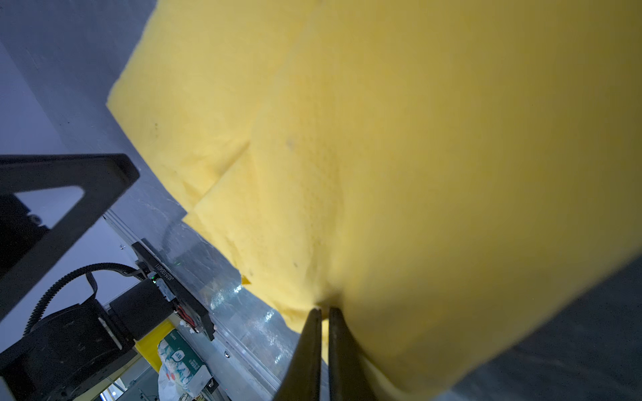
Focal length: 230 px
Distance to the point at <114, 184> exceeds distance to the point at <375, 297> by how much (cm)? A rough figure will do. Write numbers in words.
Four centimetres
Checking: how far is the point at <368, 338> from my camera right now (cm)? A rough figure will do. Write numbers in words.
Eight centimetres
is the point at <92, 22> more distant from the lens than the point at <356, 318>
Yes
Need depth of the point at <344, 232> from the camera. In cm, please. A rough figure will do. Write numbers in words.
Seven centimetres
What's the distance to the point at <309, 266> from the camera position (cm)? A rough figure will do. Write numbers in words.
Eight centimetres
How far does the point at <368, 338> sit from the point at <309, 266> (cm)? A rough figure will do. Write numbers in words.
Three centimetres
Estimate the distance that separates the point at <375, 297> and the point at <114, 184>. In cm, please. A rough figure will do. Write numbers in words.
Thirteen centimetres
